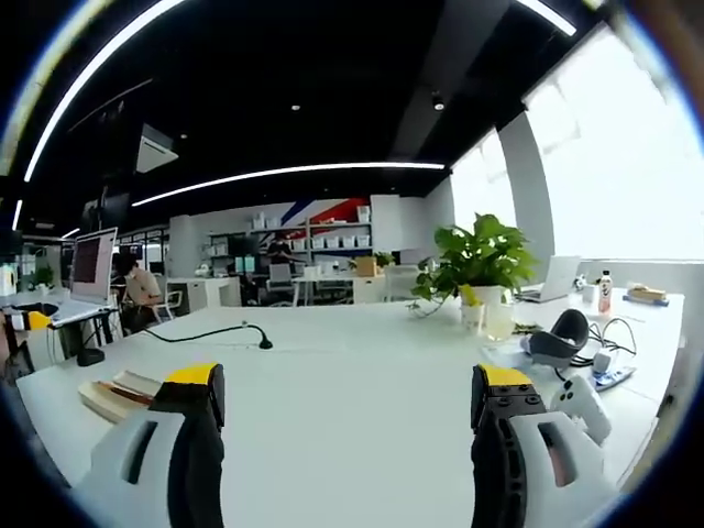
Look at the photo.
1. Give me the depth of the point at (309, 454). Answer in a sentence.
Measured from the camera, the point at (309, 454) is 0.2 meters away.
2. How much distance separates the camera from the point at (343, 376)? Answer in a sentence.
The camera's distance to the point at (343, 376) comes out to 0.4 meters.
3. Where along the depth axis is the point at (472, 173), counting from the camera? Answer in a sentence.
The z-distance from the camera to the point at (472, 173) is 3.1 meters.
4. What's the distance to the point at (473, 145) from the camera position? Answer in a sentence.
Seen from the camera, the point at (473, 145) lies at a depth of 2.9 meters.
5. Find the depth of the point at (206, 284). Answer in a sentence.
The photo places the point at (206, 284) at a depth of 2.9 meters.
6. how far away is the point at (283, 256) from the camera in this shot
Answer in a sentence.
The point at (283, 256) is at a depth of 4.9 meters.
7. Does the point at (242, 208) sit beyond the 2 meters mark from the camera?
Yes
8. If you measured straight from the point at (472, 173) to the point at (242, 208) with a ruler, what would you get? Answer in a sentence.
Taking depth into account, the point at (472, 173) and the point at (242, 208) are 5.0 meters apart.
